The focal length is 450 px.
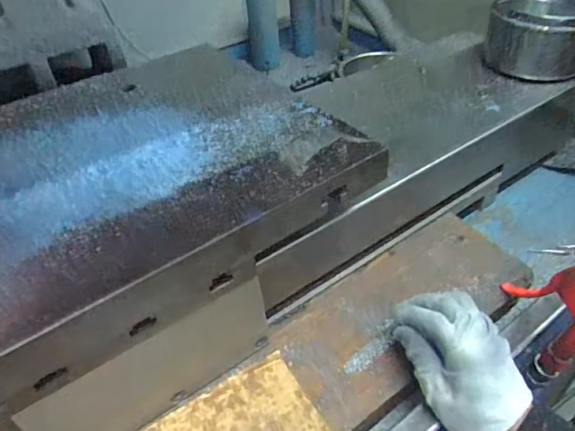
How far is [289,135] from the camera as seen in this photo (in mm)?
398

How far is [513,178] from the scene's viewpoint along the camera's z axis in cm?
60.9

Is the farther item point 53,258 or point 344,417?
point 344,417

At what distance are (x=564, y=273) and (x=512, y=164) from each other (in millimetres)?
254

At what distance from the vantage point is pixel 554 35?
1.744ft

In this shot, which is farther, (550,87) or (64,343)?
(550,87)

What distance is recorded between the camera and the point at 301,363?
1.332ft

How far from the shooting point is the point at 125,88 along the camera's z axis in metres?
0.490

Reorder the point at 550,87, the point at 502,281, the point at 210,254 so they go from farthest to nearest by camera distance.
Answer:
the point at 550,87 > the point at 502,281 > the point at 210,254

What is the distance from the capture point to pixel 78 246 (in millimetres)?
314

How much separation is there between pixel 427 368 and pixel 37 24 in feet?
2.090

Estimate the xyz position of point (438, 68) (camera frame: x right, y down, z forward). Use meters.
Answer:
(0.235, -0.228, 0.680)

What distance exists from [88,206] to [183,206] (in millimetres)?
71

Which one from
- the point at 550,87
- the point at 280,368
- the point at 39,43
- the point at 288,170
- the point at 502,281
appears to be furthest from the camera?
the point at 39,43

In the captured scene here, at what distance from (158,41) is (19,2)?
0.356 meters

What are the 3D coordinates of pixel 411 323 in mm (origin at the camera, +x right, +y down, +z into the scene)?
(103, 89, 370)

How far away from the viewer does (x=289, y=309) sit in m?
0.458

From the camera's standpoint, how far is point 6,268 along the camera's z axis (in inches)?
12.00

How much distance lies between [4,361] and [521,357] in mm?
435

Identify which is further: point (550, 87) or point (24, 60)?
point (24, 60)

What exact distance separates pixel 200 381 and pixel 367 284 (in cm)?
18.8

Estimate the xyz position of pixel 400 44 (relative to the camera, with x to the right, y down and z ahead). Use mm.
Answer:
(222, -337, 865)

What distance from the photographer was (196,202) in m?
0.339
